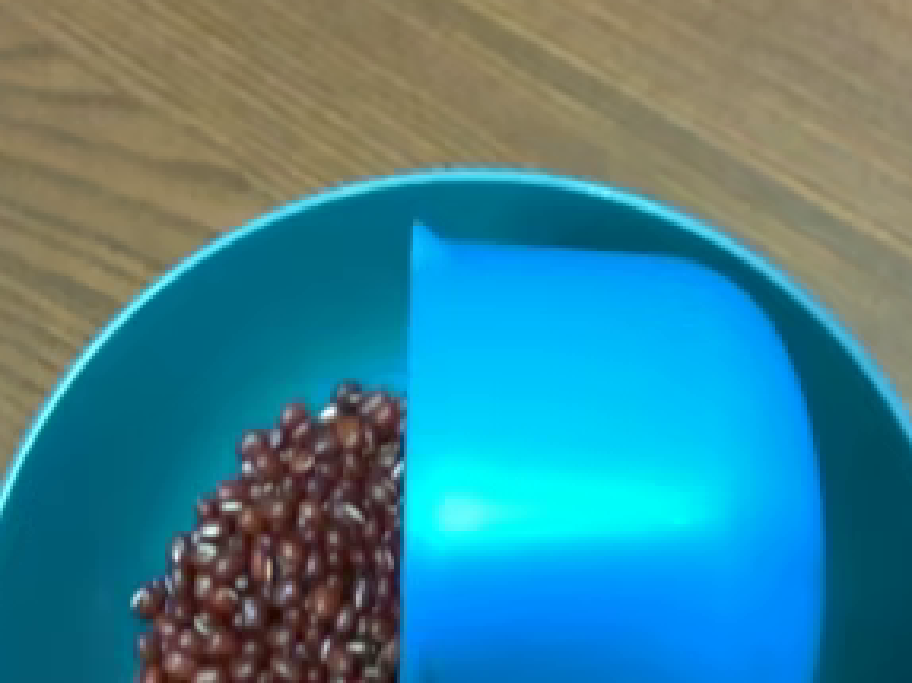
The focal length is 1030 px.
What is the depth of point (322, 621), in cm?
21.7
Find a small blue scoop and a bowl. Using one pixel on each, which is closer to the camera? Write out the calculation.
Small blue scoop: pixel (611, 481), depth ≈ 10.6 cm
Bowl: pixel (271, 319), depth ≈ 21.1 cm
Compare the depths: 10.6 < 21.1
Answer: small blue scoop
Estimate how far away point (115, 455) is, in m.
0.20
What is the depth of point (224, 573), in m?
0.22
